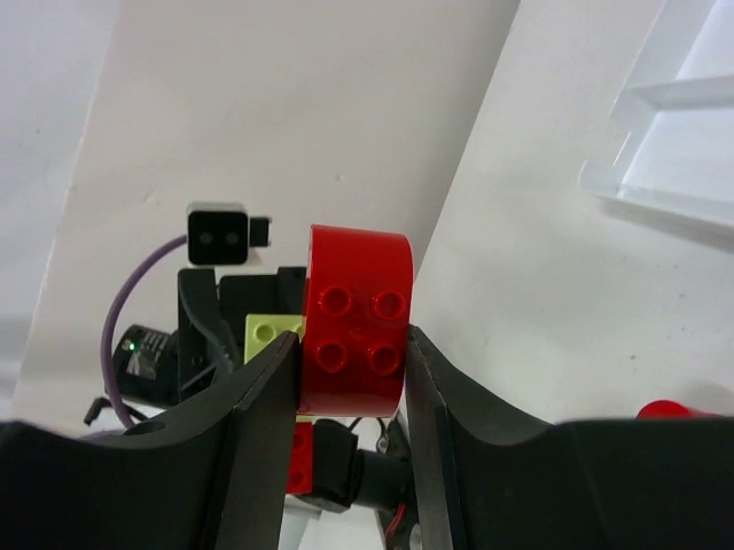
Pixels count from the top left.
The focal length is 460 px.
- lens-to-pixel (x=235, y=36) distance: 668 mm
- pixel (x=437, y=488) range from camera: 74 mm
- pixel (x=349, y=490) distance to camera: 488 mm
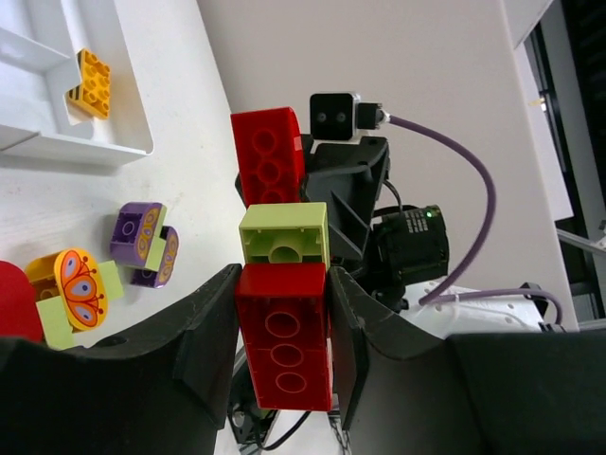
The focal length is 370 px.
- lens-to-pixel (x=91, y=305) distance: 278 mm
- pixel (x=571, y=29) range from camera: 3271 mm
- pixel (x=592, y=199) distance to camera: 3452 mm
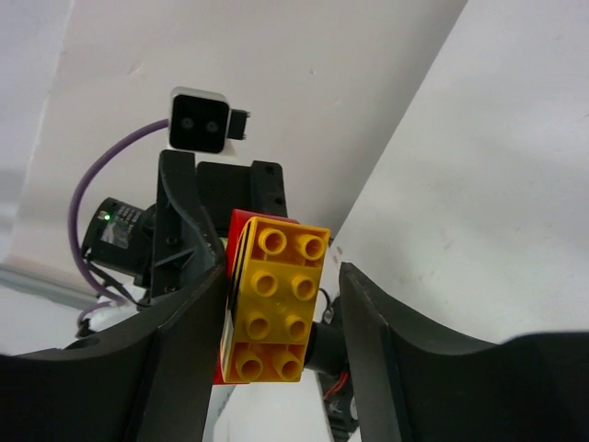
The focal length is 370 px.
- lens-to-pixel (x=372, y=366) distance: 80 mm
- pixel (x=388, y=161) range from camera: 611 mm
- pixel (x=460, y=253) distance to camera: 379 mm
